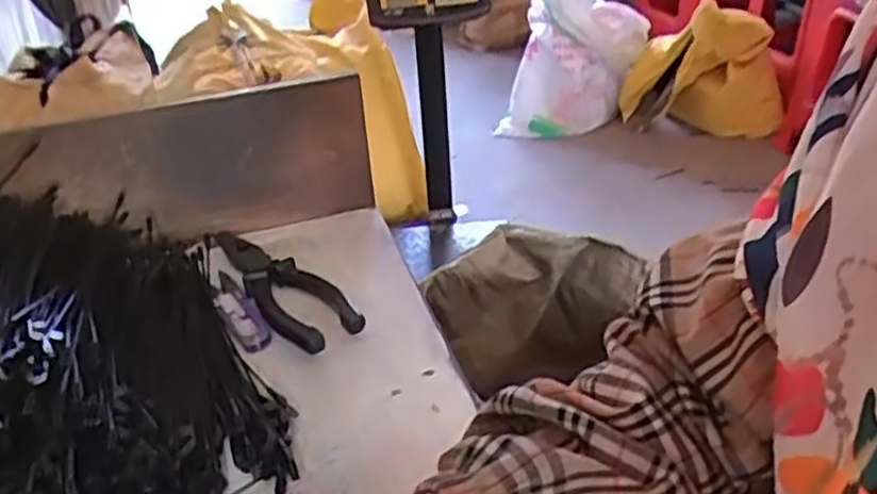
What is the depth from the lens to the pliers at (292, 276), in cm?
56.2
